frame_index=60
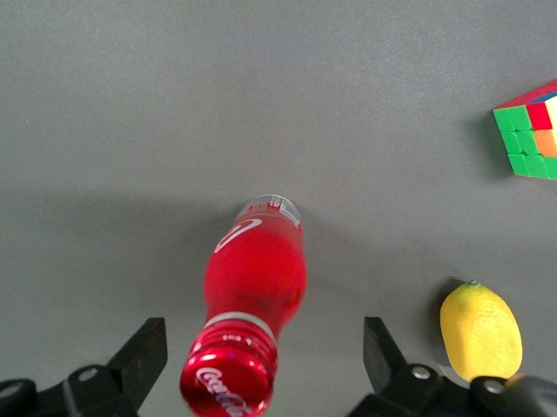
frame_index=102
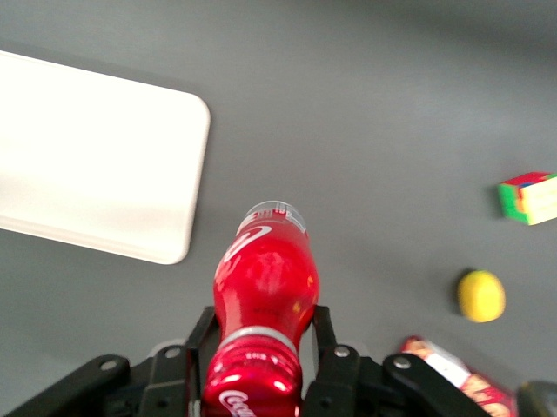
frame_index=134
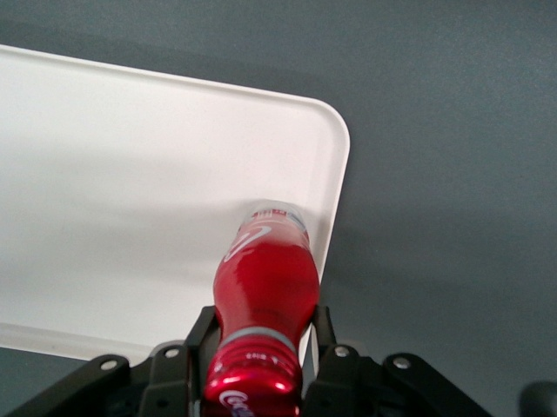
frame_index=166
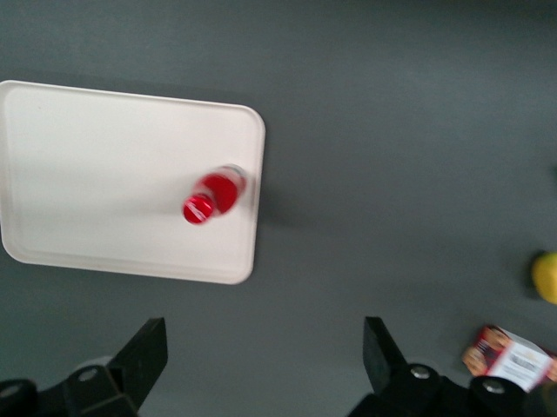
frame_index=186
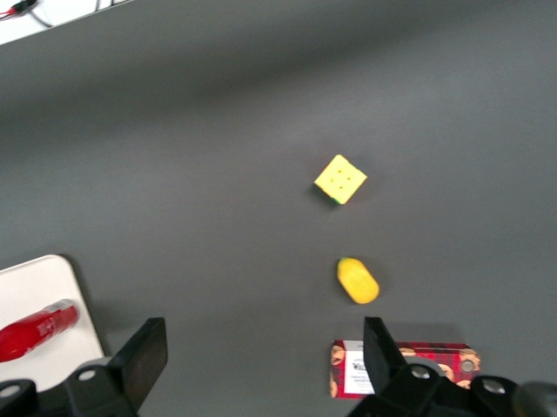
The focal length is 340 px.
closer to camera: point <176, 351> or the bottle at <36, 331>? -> The bottle at <36, 331>
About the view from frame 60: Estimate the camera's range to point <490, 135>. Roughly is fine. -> 26 cm
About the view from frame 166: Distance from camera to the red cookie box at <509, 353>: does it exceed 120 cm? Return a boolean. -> False
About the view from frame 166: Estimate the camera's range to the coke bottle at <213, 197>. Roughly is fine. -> 33 cm
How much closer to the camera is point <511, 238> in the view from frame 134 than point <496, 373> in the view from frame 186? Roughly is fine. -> 30 cm
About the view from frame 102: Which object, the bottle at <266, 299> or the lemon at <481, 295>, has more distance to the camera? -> The lemon
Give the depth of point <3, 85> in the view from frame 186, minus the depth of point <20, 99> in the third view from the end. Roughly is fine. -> 31 cm
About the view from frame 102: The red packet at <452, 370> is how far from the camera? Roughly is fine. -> 54 cm
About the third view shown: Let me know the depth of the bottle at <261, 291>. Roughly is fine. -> 13 cm
